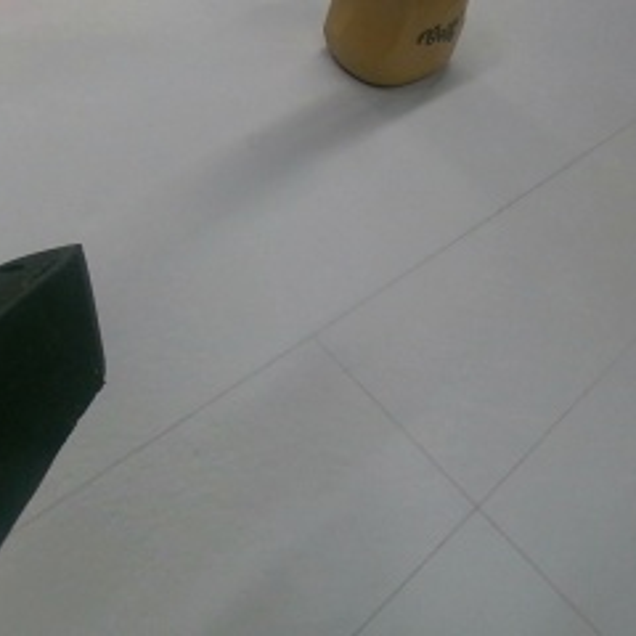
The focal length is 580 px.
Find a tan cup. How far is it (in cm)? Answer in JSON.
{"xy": [390, 35], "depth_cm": 32.1}
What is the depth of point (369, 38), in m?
0.326
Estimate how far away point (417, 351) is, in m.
0.244
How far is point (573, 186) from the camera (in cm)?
32.3
